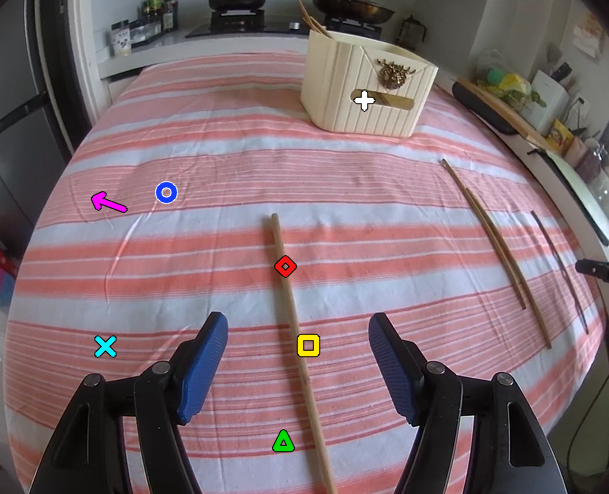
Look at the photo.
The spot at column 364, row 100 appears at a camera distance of two hundred eighty-two millimetres.
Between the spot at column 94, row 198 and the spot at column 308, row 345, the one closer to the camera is the spot at column 308, row 345.
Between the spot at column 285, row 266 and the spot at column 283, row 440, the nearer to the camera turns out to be the spot at column 283, row 440.
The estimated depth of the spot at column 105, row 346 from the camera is one hundred twenty-seven millimetres.
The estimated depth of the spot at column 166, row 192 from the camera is two hundred twelve millimetres.
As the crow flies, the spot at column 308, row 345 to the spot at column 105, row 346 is one hundred forty-three millimetres.
